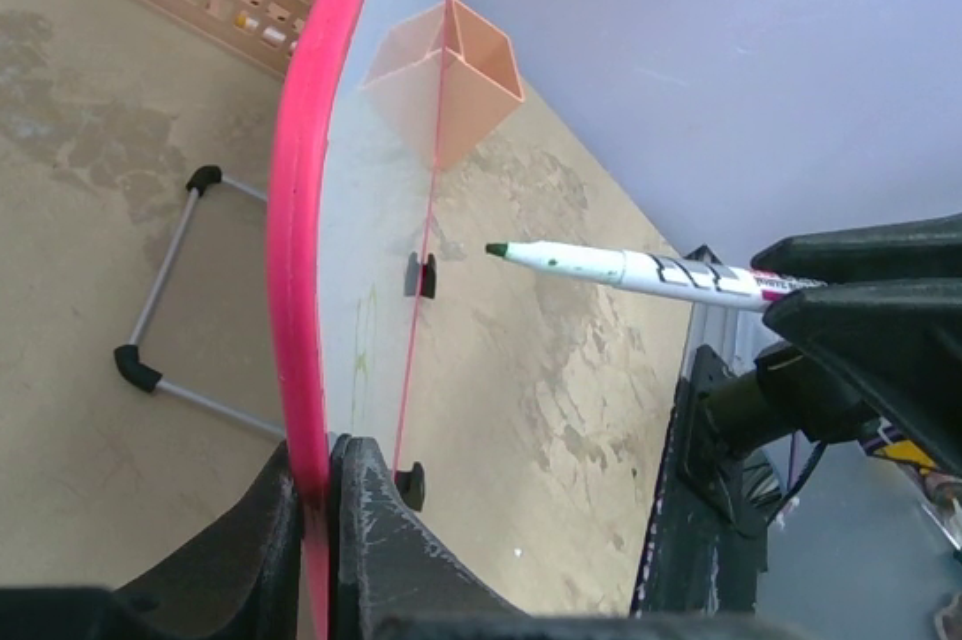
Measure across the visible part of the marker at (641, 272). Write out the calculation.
Real size: about 7.6 cm
Edge pixels: (487, 247), (783, 295)
Size in the image = sqrt((783 - 487)^2 + (295 - 247)^2) = 300 px
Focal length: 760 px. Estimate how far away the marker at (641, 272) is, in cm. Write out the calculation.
Distance from the camera = focal length * real size / size in the image = 760 * 7.6 / 300 = 19.3 cm
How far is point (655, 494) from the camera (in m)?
0.592
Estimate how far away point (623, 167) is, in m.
0.897
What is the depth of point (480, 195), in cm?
65.1
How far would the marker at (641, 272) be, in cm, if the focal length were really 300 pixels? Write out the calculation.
Distance from the camera = focal length * real size / size in the image = 300 * 7.6 / 300 = 7.6 cm
